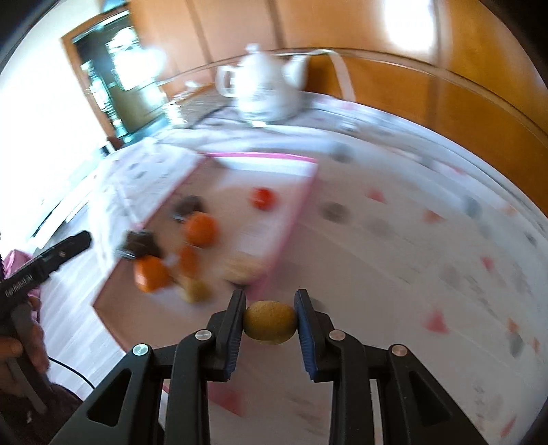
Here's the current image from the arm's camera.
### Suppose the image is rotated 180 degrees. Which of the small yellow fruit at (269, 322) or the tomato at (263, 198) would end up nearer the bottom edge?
the tomato

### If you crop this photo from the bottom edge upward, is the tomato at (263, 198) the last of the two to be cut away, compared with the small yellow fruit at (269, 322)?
yes

